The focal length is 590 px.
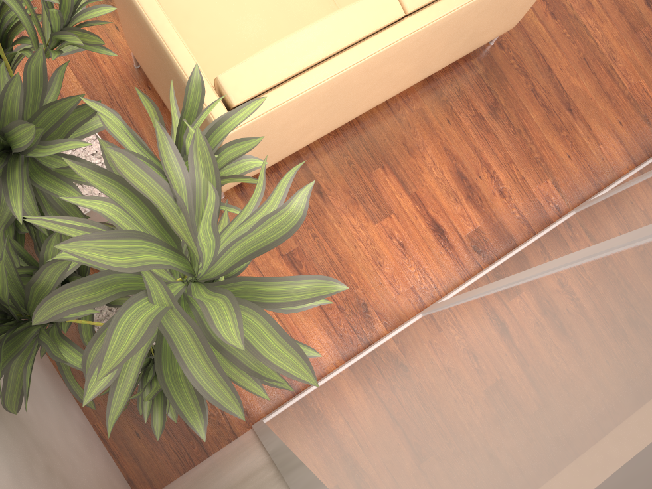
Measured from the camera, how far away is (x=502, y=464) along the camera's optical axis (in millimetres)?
647

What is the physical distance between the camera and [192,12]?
2.68m

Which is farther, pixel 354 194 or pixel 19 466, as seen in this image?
pixel 354 194

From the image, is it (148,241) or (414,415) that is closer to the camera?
(148,241)

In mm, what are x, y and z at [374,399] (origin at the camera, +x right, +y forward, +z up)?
(126, 1488, -402)

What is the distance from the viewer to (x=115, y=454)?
258 centimetres

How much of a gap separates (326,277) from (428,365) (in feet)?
1.77

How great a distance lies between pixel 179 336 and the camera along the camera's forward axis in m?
1.02

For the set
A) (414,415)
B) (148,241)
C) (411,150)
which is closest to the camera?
(148,241)

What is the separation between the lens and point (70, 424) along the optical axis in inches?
90.6

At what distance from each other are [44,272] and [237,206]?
1.54 meters

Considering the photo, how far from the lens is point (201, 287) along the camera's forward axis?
1.06m

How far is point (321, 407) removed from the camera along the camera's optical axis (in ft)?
6.31

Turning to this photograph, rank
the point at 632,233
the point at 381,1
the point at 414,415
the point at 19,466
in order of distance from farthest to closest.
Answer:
1. the point at 381,1
2. the point at 19,466
3. the point at 632,233
4. the point at 414,415

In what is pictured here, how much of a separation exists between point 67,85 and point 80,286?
211cm

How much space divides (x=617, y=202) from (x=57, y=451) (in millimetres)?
2316

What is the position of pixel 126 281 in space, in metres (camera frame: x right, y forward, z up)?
(-0.42, 1.23, -0.08)

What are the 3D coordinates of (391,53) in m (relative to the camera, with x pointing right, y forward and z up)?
(0.26, 2.44, 0.76)

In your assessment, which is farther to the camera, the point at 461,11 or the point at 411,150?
the point at 411,150

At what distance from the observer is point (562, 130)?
3.36 m

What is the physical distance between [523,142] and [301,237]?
136 cm

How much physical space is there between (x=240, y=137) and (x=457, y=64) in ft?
5.31

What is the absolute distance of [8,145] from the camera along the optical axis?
5.17 ft
